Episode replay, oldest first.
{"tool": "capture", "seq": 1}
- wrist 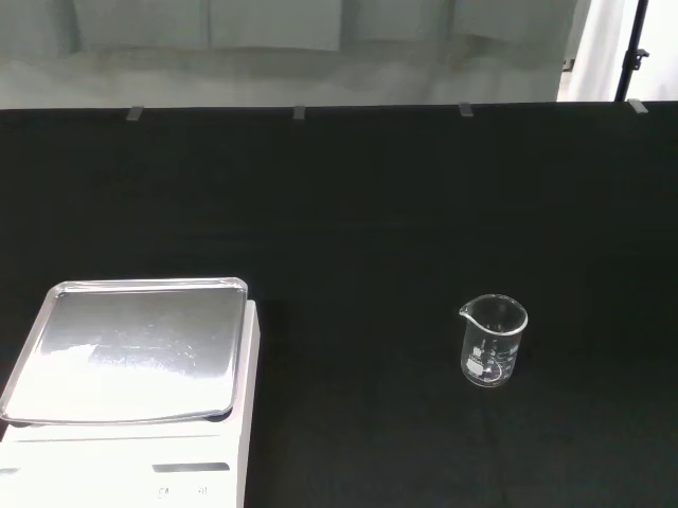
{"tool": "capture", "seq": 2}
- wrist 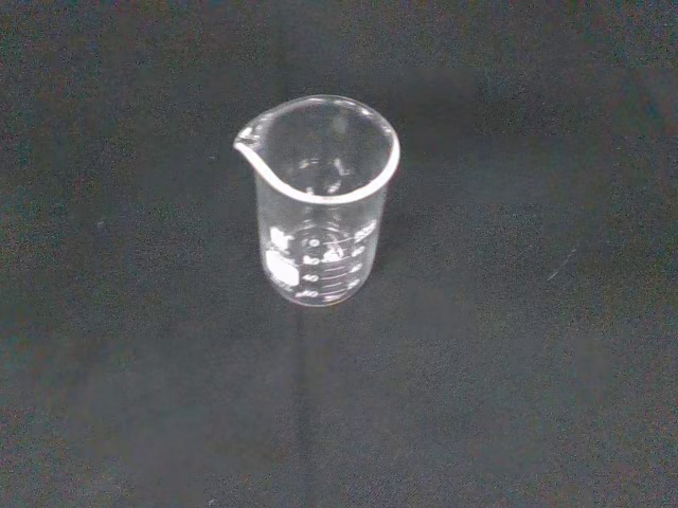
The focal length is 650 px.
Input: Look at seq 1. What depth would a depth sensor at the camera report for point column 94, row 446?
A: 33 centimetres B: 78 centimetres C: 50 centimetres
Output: C
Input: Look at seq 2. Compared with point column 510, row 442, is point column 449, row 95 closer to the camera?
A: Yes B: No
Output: B
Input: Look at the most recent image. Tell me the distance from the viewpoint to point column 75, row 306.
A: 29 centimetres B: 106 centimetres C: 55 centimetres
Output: A
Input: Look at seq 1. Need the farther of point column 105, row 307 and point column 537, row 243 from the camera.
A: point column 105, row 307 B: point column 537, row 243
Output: B
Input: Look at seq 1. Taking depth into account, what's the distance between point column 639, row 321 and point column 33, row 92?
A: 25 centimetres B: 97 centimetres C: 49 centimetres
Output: B
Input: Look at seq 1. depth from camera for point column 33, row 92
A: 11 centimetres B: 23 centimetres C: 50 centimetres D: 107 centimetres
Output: D
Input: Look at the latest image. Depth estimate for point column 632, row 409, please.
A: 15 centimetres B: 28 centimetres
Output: B
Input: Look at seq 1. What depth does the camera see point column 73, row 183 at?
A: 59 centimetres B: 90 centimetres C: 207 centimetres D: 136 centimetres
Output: B
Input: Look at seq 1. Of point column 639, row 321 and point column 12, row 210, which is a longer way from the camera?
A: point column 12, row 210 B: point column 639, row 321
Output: A
